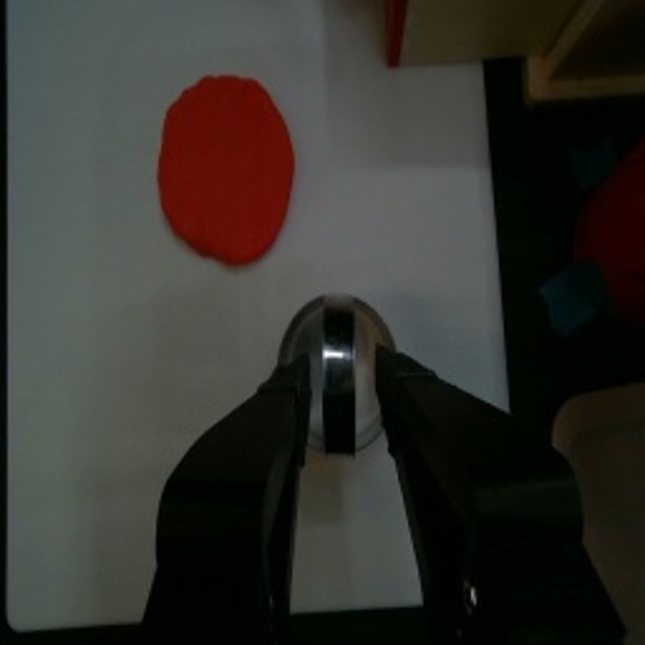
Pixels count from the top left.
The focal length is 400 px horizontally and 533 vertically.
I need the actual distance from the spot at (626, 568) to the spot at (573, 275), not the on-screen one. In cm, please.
About 11.4 cm.
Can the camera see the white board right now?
yes
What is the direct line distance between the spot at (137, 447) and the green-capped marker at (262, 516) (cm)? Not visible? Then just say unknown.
unknown
